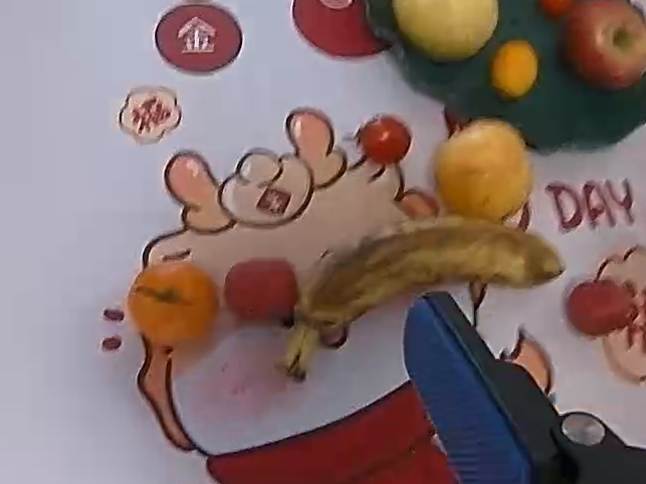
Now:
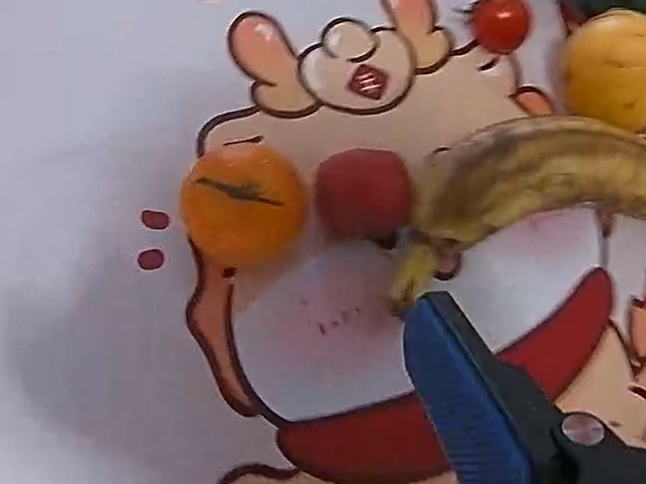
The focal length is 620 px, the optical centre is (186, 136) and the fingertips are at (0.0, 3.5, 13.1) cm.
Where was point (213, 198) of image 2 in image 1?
[149, 302]
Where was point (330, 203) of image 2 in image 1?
[235, 299]
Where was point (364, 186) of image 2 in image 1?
[261, 285]
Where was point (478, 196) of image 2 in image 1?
[348, 286]
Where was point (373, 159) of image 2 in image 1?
[268, 265]
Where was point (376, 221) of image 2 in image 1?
[273, 309]
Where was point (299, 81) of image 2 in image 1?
[220, 205]
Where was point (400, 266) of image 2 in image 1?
[290, 342]
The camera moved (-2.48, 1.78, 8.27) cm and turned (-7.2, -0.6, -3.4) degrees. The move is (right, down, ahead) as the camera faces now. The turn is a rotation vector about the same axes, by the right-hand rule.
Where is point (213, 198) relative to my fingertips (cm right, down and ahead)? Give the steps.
Match in image 1: (149, 302)
Lens distortion: small
Corrected for the turn = (149, 302) rotated by (7.2, 0.6, 3.4) degrees = (149, 219)
Parallax in x = 149 − 213 = -64 px
Pixels from centre = 149 − 186 = -37 px
Depth = (focal length × move right − pixels from centre × move ahead) / parallax = (620 × (-2.48) − (-37) × 8.27) / (-64) = (-1537.6 − (-305.99)) / (-64) = -1231.61 / (-64) = 19.2 cm
Right of the camera = (x − centre x) × depth / focal length = (213 − 186) × 19.2 / 620 = 0.8 cm
Down from the camera = (y − centre y) × depth / focal length = (198 − 136) × 19.2 / 620 = 1.9 cm
Offset = (right, down, depth) − fingertips = (0.8, 1.9, 19.2) − (0.0, 3.5, 13.1) = (0.8, -1.6, 6.1) cm
If I closed now, would that point be between the fingertips? no
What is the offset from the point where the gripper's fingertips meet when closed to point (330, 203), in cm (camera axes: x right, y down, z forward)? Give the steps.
Match in image 1: (235, 299)
Lens distortion: small
Corrected for the turn = (235, 299) rotated by (7.2, 0.6, 3.4) degrees = (233, 221)
Parallax in x = 233 − 330 = -97 px
Pixels from centre = 233 − 186 = 47 px
Depth = (focal length × move right − pixels from centre × move ahead) / parallax = (620 × (-2.48) − 47 × 8.27) / (-97) = (-1537.6 − 388.69) / (-97) = -1926.29 / (-97) = 19.9 cm
Right of the camera = (x − centre x) × depth / focal length = (330 − 186) × 19.9 / 620 = 4.6 cm
Down from the camera = (y − centre y) × depth / focal length = (203 − 136) × 19.9 / 620 = 2.2 cm
Offset = (right, down, depth) − fingertips = (4.6, 2.2, 19.9) − (0.0, 3.5, 13.1) = (4.6, -1.3, 6.8) cm
If I closed now, would that point be between the fingertips? no
